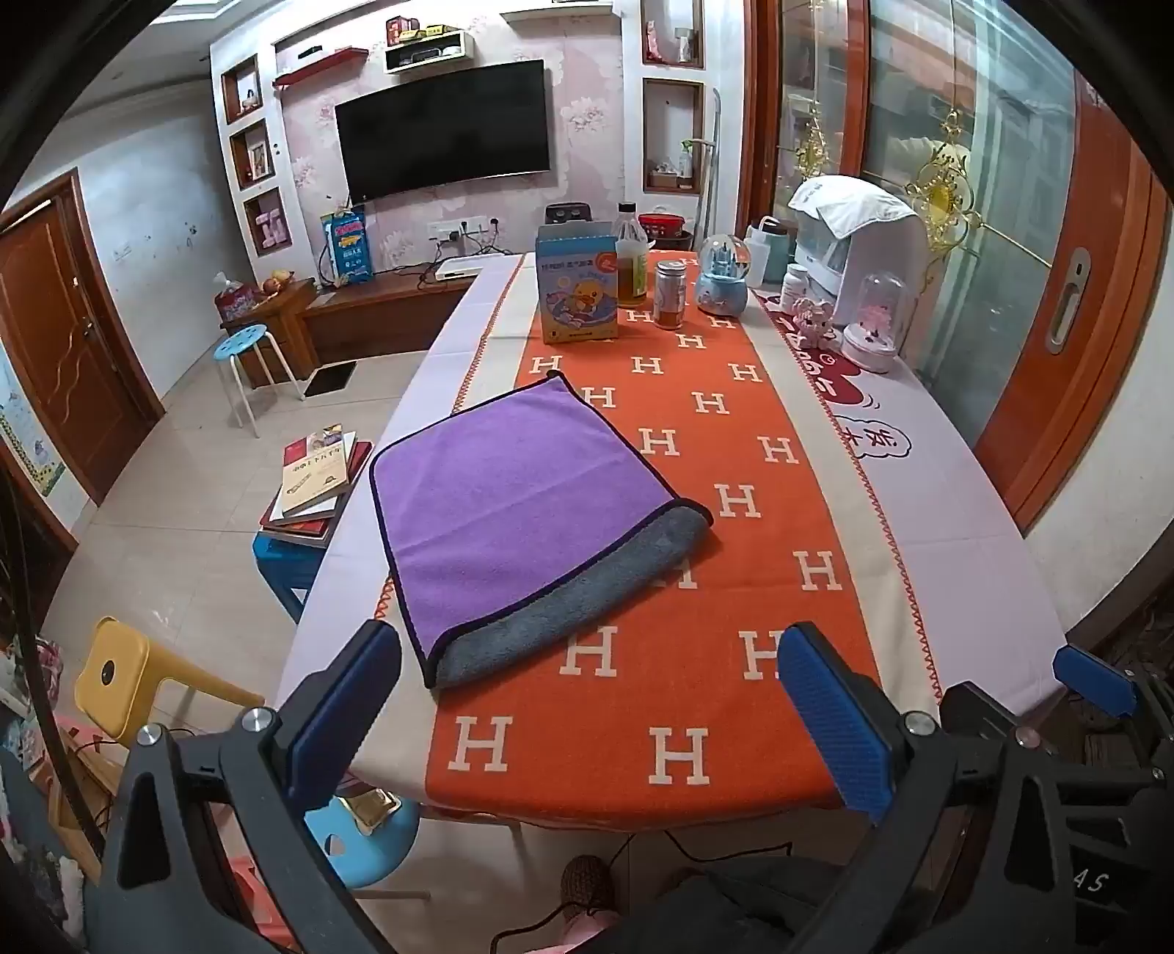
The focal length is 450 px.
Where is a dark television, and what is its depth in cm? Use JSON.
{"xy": [470, 124], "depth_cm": 158.1}
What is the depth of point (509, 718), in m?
0.317
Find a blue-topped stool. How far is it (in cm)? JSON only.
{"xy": [238, 343], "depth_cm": 159.3}
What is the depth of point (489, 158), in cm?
172.9
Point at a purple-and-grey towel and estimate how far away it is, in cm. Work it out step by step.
Position in the image: (523, 518)
Edges: (395, 580), (647, 462)
Size in the image = sqrt((647 - 395)^2 + (580 - 462)^2) = 278 px
Actual size ≈ 29.3 cm
Distance = focal length * actual size / size in the image = 450 * 29.3 / 278 = 47.4 cm
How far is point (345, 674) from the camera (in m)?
0.083
